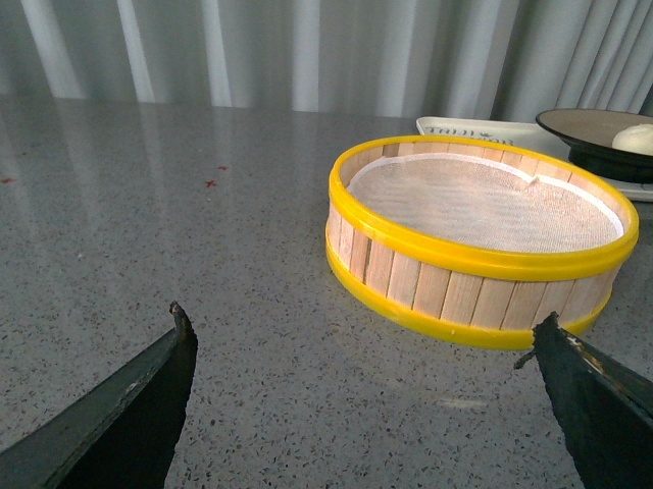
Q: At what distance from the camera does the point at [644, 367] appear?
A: 242 mm
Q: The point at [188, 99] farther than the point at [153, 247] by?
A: 418 mm
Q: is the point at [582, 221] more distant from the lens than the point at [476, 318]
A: yes
